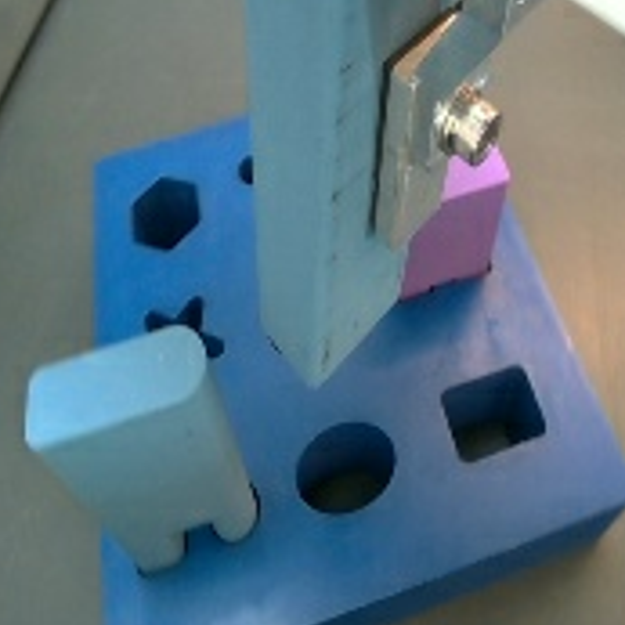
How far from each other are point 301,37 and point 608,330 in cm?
29.0

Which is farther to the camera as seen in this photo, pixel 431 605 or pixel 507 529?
pixel 431 605

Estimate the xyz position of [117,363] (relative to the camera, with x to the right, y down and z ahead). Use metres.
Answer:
(-0.058, 0.011, 0.169)

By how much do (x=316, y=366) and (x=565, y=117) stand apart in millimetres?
319

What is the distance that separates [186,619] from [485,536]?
0.127m

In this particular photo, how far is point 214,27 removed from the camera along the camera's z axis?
47.6cm

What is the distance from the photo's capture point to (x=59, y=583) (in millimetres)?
294

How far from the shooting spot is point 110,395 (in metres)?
0.165

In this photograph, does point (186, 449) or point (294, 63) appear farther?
point (186, 449)

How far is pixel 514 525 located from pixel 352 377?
0.285 ft

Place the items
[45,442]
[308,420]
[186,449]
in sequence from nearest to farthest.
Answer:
[45,442]
[186,449]
[308,420]

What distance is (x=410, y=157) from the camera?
0.122 metres

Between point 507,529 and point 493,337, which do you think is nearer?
point 507,529

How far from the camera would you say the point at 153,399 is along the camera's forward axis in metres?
0.164

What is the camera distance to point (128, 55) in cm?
46.9

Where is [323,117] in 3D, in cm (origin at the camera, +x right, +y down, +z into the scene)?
(0.2, -2.9, 11.2)

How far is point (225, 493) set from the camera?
0.214 m

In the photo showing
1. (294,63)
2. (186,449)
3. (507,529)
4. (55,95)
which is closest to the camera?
(294,63)

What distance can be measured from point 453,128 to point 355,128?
2.0 centimetres

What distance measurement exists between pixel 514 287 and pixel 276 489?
14.3cm

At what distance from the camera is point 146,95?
1.463ft

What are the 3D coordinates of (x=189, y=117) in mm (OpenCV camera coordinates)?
(-94, -113, 432)

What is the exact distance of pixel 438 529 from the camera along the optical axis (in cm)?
24.2
